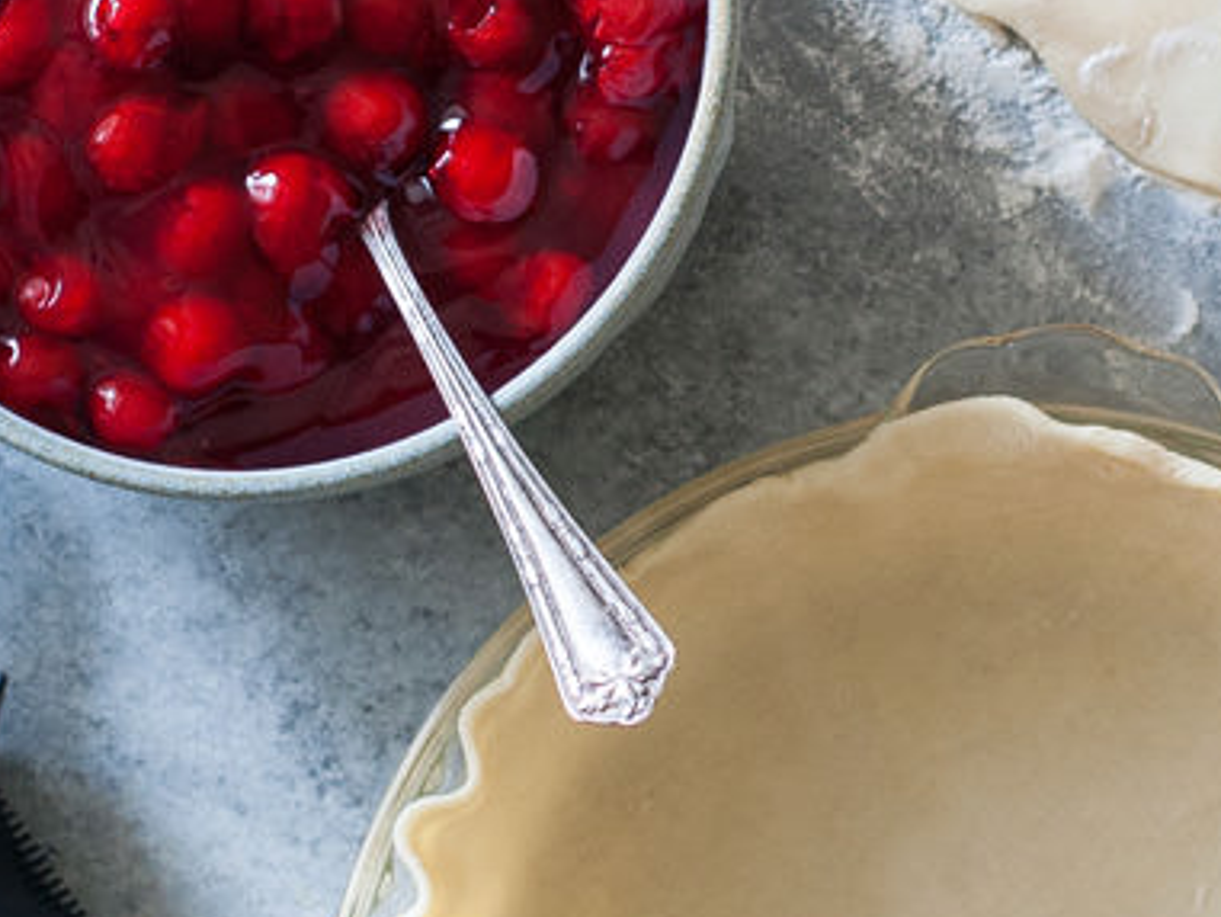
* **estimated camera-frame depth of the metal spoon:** 64.7 cm
